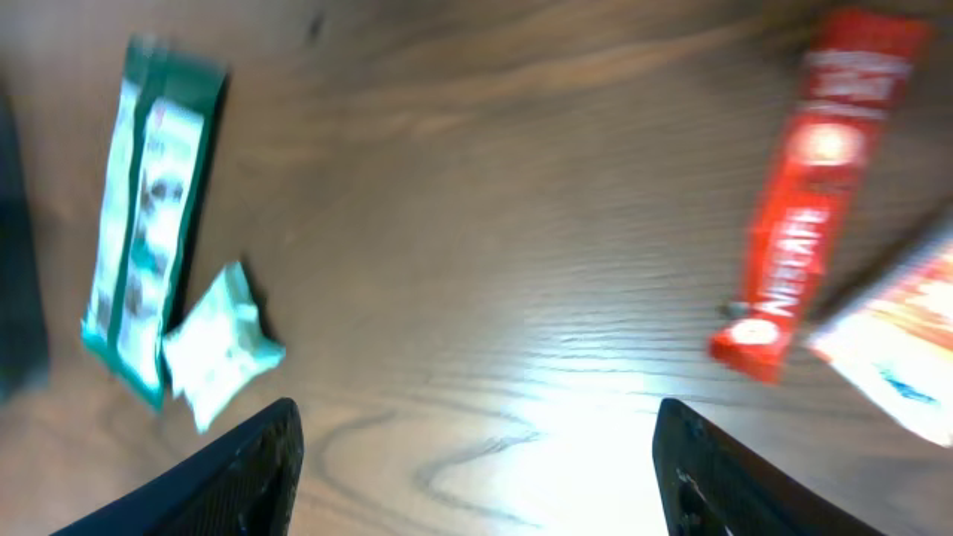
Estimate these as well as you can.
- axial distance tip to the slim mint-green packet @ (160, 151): 310 millimetres.
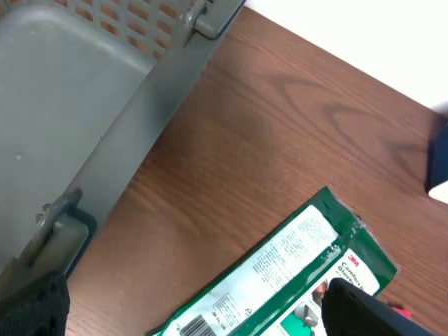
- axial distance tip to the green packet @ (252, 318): 182 millimetres.
